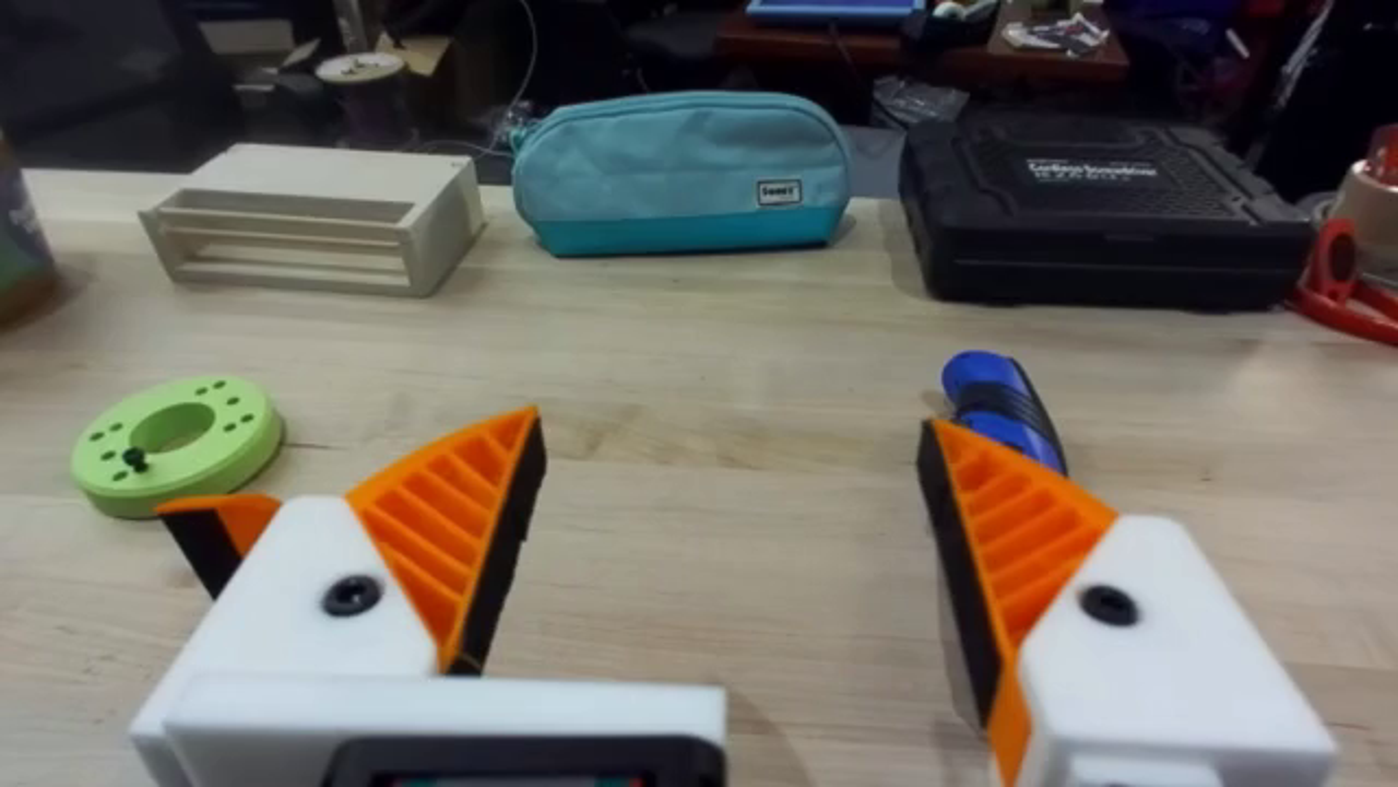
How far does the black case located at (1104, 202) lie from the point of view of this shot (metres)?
0.508 m

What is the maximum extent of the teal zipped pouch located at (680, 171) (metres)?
0.239 m

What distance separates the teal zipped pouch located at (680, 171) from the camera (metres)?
0.551 m

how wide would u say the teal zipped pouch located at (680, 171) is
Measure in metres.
0.108 m

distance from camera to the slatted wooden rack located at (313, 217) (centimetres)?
52.8 cm

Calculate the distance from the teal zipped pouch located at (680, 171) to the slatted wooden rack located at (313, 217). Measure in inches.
9.7 in

